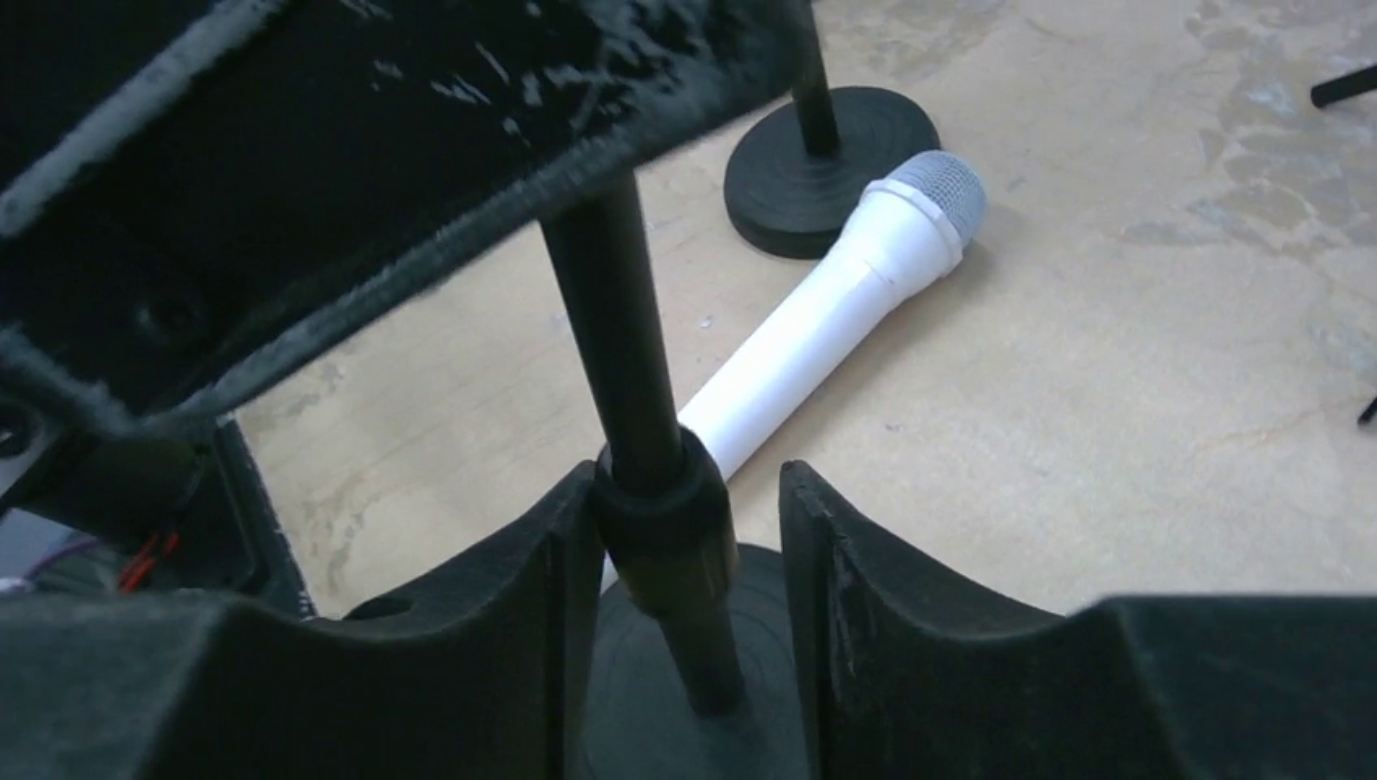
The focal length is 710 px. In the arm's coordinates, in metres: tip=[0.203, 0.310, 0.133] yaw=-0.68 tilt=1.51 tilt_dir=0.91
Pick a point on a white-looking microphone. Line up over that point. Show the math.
White-looking microphone: at (915, 220)
Where the gripper would land: (817, 640)
Offset right in the picture ~ 0.062 m
Offset up in the picture ~ 0.141 m
Picture right, in the arm's axes = (cos(yaw), sin(yaw)) = (cos(-0.68), sin(-0.68)) = (0.778, -0.629)
Picture up, in the arm's axes = (-sin(yaw), cos(yaw)) = (0.629, 0.778)
Move = offset right * picture right + offset up * picture up = 0.062 * (0.778, -0.629) + 0.141 * (0.629, 0.778) = (0.137, 0.071) m
Target = tip + move = (0.203, 0.310) + (0.137, 0.071) = (0.340, 0.381) m
Distance to move = sqrt(0.137**2 + 0.071**2) = 0.154 m
Lined up before the move (within 0.02 m)? 0.154 >= 0.02, so no
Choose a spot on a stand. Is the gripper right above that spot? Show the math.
Stand: at (828, 145)
Where the gripper would land: (817, 640)
Offset right in the picture ~ 0.034 m
Offset up in the picture ~ 0.224 m
Picture right, in the arm's axes = (cos(yaw), sin(yaw)) = (cos(-0.68), sin(-0.68)) = (0.778, -0.629)
Picture up, in the arm's axes = (-sin(yaw), cos(yaw)) = (0.629, 0.778)
Move = offset right * picture right + offset up * picture up = 0.034 * (0.778, -0.629) + 0.224 * (0.629, 0.778) = (0.167, 0.153) m
Target = tip + move = (0.203, 0.310) + (0.167, 0.153) = (0.370, 0.463) m
Distance to move = sqrt(0.167**2 + 0.153**2) = 0.226 m
Lined up (within 0.02 m)? 0.226 >= 0.02, so no
